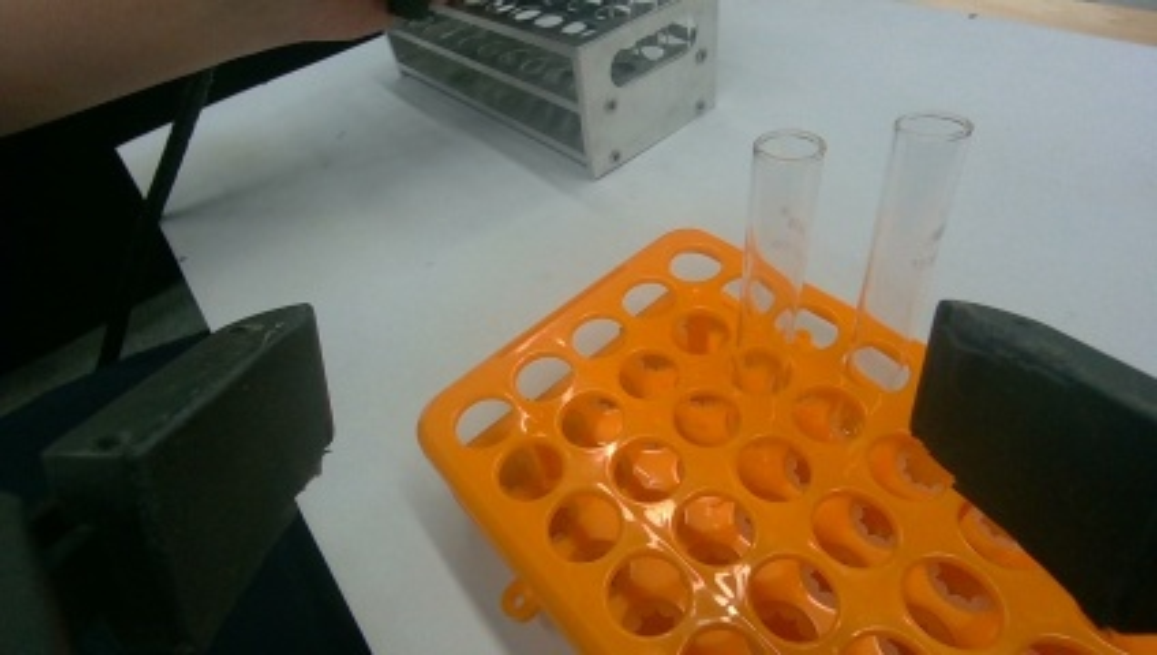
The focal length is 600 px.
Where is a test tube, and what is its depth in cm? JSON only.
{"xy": [929, 135], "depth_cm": 12.1}
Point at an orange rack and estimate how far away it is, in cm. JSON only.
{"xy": [721, 511], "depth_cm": 14.7}
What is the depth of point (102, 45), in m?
0.274
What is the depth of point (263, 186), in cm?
38.9
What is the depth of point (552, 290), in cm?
27.9
